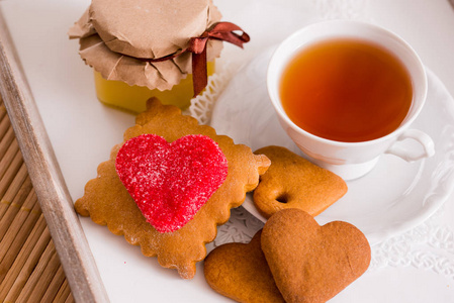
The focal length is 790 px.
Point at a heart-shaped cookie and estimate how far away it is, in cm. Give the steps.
Location: (171, 177)
Endpoints: (120, 179), (227, 173)
Span in pixels = √((227 − 120)² + (179 − 173)²) = 107 px
Actual span ≈ 5.7 cm
Depth = focal length × actual span / span in pixels = 790 × 5.7 / 107 = 42.1 cm
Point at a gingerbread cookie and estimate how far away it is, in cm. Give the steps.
Location: (182, 230)
Endpoints: (95, 222), (263, 156)
Span in pixels = √((263 − 95)² + (222 − 156)²) = 180 px
Actual span ≈ 9.9 cm
Depth = focal length × actual span / span in pixels = 790 × 9.9 / 180 = 43.5 cm
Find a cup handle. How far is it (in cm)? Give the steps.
Location: (410, 153)
Endpoints: (385, 152), (433, 142)
Span in pixels = √((433 − 385)² + (152 − 142)²) = 49 px
Actual span ≈ 2.6 cm
Depth = focal length × actual span / span in pixels = 790 × 2.6 / 49 = 41.9 cm
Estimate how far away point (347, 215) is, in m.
0.443
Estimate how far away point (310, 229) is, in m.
0.418
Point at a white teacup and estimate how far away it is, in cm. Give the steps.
Location: (362, 149)
Endpoints: (303, 28), (406, 160)
Span in pixels = √((406 − 303)² + (160 − 28)²) = 167 px
Actual span ≈ 9.3 cm
Depth = focal length × actual span / span in pixels = 790 × 9.3 / 167 = 44.0 cm
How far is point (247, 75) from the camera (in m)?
0.482
